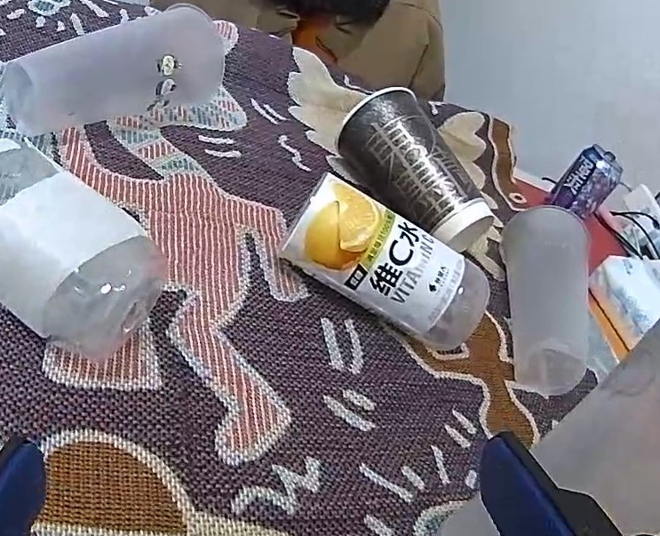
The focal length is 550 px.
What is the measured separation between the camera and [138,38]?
13.74 inches

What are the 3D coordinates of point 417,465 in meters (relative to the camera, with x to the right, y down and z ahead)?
(0.053, 0.112, 0.298)

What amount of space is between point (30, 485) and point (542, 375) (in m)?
0.371

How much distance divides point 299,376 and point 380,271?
0.261 feet

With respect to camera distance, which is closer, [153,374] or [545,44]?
[153,374]

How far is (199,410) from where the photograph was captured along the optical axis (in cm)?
25.2

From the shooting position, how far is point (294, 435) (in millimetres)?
272

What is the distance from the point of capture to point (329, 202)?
0.325 meters

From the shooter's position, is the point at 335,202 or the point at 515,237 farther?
the point at 515,237

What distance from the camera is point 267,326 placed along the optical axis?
316 millimetres

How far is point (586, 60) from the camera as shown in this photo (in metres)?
1.242

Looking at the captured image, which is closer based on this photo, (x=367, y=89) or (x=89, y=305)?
(x=89, y=305)

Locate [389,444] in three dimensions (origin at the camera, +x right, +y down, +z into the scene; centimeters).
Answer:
(3.5, 9.9, 29.8)

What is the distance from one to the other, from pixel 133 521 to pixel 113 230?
12.4cm

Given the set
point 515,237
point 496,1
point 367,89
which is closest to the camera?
point 515,237

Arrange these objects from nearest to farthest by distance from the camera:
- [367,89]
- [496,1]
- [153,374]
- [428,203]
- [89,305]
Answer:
[89,305] → [153,374] → [428,203] → [367,89] → [496,1]

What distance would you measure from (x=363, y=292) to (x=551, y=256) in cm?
19.1

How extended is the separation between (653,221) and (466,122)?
0.433 metres

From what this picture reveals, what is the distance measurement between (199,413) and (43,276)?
99 millimetres

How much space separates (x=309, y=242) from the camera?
12.83 inches

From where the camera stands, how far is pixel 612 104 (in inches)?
45.99

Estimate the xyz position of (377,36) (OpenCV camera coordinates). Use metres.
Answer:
(0.096, -0.421, 0.940)

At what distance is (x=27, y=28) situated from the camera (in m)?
0.380
